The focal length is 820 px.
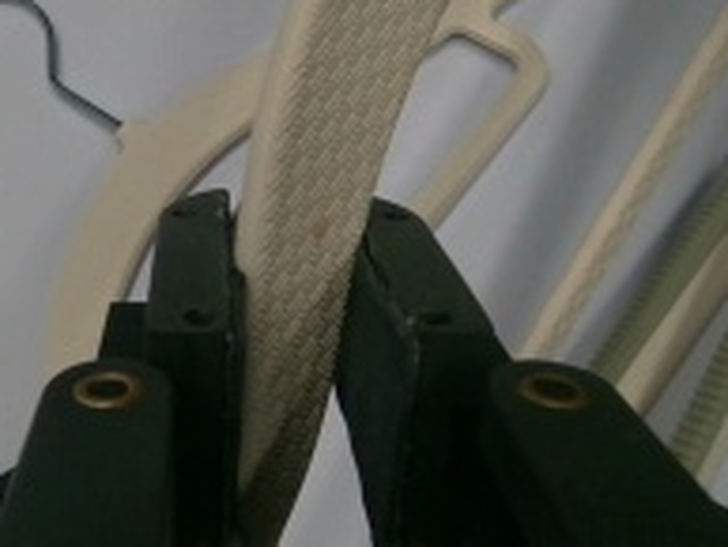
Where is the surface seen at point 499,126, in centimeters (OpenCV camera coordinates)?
(3.0, -3.4, 19.8)

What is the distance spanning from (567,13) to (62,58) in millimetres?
131

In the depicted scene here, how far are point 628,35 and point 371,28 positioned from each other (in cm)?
14.6

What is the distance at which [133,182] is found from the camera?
0.632ft

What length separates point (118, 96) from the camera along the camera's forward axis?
20.5cm

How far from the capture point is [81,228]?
189 millimetres

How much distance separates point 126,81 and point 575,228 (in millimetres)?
115

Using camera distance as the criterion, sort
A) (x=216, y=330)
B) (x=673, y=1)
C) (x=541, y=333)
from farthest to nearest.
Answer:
(x=673, y=1) > (x=541, y=333) > (x=216, y=330)

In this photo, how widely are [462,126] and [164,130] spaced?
0.236 feet

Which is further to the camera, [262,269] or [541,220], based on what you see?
[541,220]

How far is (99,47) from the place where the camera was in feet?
0.69

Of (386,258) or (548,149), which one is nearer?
(386,258)

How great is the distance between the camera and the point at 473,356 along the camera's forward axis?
0.08 meters

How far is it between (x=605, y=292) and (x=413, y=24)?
0.12 m

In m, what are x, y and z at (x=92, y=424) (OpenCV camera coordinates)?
(-0.022, 0.012, 0.064)

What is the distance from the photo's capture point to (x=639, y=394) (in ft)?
0.57

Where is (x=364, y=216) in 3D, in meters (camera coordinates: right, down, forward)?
(0.000, -0.006, 0.090)

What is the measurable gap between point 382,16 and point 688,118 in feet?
0.45

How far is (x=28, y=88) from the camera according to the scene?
0.676 feet

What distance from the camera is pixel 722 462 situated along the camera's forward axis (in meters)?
0.17

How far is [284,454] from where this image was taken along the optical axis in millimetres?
95

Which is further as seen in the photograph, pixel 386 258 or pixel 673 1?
pixel 673 1

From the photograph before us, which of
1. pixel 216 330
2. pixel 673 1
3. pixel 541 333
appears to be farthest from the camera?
pixel 673 1
